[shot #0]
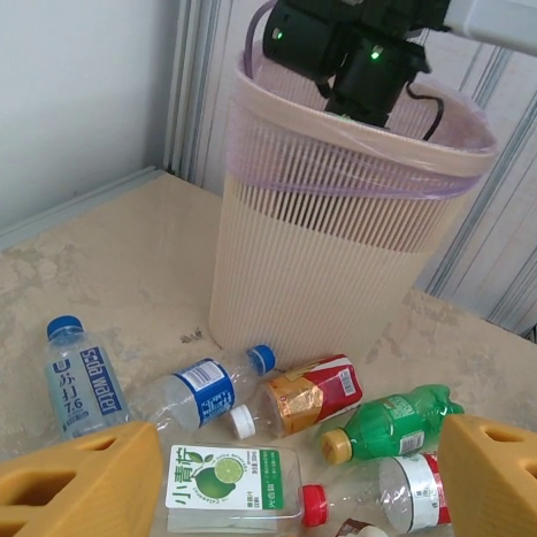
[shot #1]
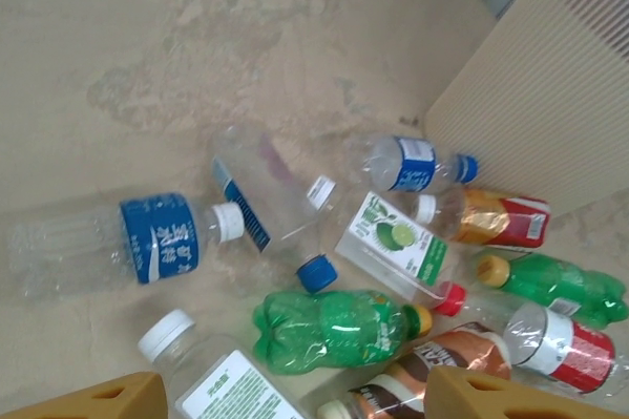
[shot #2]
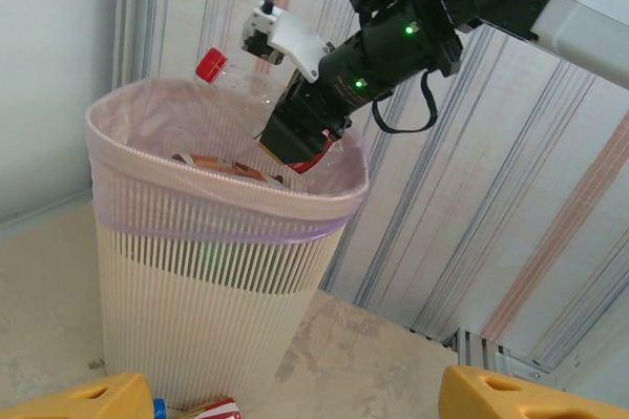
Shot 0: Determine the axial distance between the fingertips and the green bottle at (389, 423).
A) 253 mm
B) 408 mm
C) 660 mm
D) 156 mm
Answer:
A
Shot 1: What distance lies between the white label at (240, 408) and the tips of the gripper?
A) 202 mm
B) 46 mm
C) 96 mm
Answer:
A
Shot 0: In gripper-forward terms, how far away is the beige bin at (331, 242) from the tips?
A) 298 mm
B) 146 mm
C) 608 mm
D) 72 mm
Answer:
A
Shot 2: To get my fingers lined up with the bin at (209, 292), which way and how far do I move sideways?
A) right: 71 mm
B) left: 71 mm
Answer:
B
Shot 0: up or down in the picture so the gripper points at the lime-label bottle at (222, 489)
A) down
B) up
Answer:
A
